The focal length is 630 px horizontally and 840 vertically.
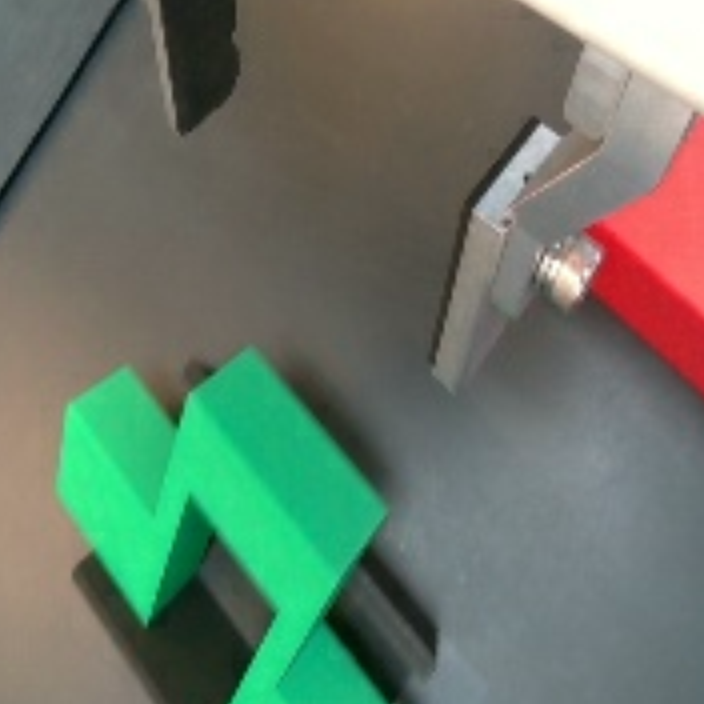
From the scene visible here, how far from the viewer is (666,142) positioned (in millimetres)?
82

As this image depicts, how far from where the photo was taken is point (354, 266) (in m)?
0.28

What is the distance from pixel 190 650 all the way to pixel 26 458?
0.12 m

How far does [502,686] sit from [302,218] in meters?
0.17

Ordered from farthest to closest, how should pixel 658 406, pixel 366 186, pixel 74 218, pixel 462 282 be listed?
1. pixel 74 218
2. pixel 366 186
3. pixel 658 406
4. pixel 462 282

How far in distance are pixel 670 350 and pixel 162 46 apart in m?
0.20

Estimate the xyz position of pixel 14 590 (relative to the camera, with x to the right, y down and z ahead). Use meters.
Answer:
(-0.164, 0.087, 0.288)

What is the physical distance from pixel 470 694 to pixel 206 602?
11.2 centimetres

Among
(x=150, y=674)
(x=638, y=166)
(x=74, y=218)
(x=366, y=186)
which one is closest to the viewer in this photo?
(x=638, y=166)

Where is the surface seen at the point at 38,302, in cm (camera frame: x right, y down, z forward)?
(-16.0, -1.9, 30.3)

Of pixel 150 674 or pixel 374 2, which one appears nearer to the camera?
pixel 150 674

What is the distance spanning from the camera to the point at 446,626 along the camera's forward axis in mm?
260

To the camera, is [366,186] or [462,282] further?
[366,186]

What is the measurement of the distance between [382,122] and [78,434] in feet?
0.55

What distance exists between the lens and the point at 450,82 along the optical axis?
0.28 metres

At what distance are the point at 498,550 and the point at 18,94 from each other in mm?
280

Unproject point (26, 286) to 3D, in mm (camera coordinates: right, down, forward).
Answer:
(-168, -26, 305)

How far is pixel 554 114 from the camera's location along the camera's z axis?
276 mm

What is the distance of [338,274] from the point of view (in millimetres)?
282

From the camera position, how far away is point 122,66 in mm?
311

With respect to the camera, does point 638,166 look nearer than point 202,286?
Yes

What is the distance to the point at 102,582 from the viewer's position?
24.7 centimetres

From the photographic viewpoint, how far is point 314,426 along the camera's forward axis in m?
0.20
